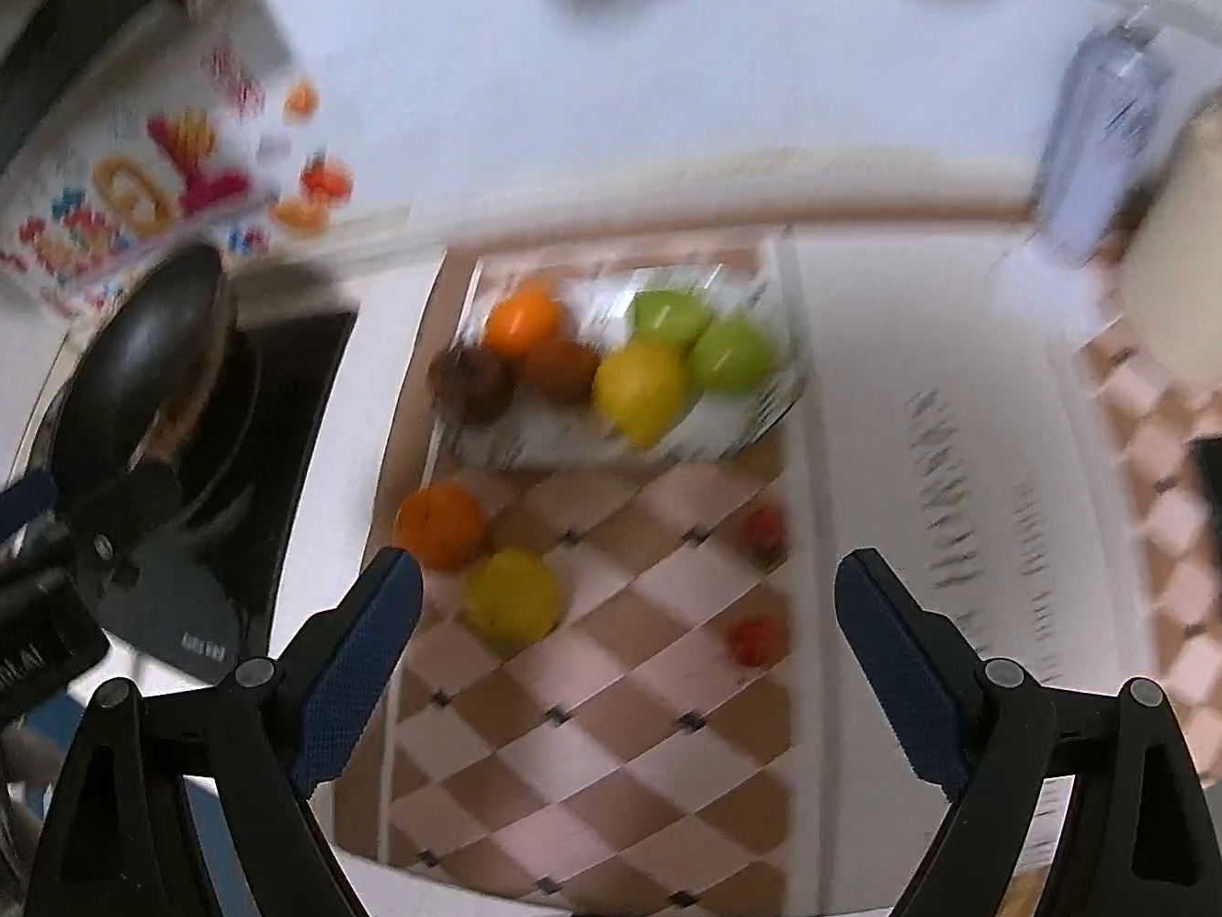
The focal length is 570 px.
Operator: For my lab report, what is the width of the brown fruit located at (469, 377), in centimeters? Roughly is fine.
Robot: 6 cm
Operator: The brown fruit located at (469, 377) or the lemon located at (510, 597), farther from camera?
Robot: the brown fruit
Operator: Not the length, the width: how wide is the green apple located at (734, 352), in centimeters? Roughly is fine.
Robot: 5 cm
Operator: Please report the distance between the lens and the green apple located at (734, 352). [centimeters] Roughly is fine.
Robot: 36 cm
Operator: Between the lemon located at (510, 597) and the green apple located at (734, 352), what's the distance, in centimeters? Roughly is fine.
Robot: 21 cm
